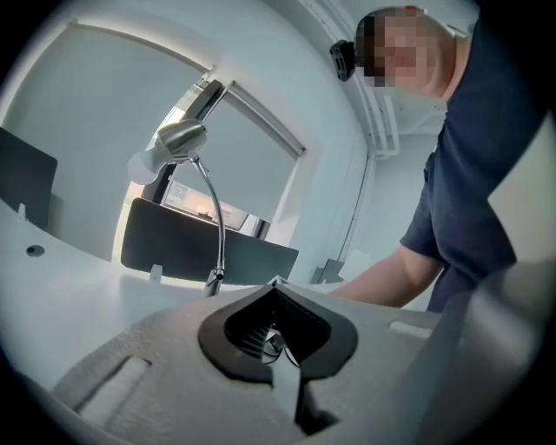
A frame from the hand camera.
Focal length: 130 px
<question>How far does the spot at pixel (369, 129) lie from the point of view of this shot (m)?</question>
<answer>1.360 meters</answer>
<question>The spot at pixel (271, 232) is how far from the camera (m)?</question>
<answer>0.975 meters</answer>
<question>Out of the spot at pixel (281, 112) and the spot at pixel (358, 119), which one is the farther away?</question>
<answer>the spot at pixel (358, 119)</answer>
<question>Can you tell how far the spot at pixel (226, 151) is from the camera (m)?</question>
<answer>0.670 meters</answer>
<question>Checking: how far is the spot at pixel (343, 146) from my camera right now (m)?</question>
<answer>1.118 meters</answer>
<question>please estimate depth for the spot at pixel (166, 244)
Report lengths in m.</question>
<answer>0.359 meters</answer>
